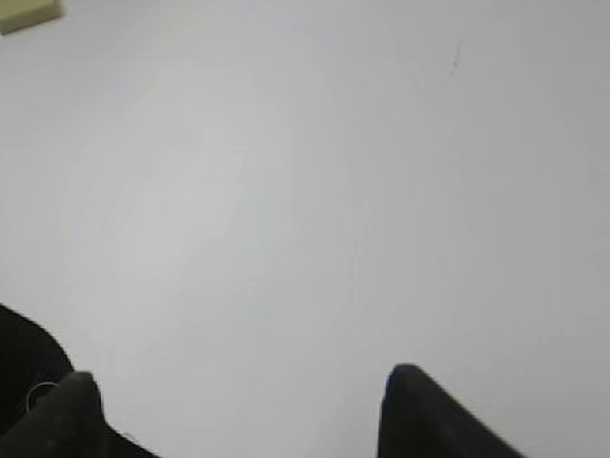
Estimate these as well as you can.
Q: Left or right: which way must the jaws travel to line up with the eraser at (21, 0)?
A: left
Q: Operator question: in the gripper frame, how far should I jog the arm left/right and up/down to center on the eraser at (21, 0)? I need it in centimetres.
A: left 10.2 centimetres / up 5.9 centimetres
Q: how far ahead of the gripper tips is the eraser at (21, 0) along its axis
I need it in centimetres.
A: approx. 26.0 centimetres
